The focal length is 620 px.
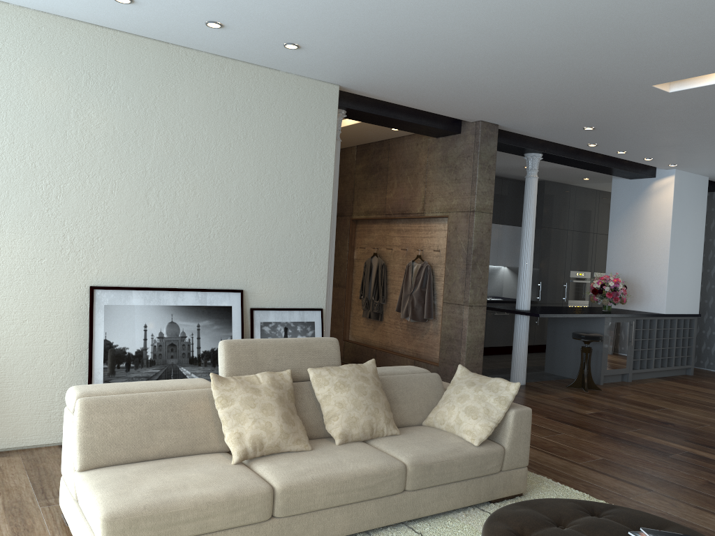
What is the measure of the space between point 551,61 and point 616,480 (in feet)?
10.0

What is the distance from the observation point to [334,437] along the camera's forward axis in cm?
352

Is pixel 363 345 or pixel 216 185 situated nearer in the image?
pixel 216 185

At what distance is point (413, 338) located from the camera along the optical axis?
7483 millimetres

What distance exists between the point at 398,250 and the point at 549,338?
8.86ft

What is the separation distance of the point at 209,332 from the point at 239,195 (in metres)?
1.13

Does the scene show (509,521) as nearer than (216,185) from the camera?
Yes

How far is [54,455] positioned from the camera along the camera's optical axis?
4184 millimetres

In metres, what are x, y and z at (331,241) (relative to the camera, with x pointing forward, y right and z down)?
(6.07, -0.26, -0.26)

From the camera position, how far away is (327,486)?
10.00ft

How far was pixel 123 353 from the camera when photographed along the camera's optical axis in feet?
14.8

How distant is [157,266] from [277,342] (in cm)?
154

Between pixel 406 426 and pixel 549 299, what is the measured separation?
7.48 metres

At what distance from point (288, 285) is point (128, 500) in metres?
2.90

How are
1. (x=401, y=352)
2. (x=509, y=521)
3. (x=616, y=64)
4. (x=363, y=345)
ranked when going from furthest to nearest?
(x=363, y=345), (x=401, y=352), (x=616, y=64), (x=509, y=521)

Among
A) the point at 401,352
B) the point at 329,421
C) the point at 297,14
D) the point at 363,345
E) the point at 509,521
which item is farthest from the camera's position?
the point at 363,345

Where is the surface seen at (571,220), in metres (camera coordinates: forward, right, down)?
(11.06, 3.82, -0.84)

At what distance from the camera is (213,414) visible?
131 inches

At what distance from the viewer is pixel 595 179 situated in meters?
10.3

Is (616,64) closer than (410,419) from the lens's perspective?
No

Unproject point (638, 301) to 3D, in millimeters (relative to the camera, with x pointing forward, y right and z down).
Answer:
(9123, 4141, 499)

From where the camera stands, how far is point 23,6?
4141 millimetres

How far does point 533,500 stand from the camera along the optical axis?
2964 millimetres
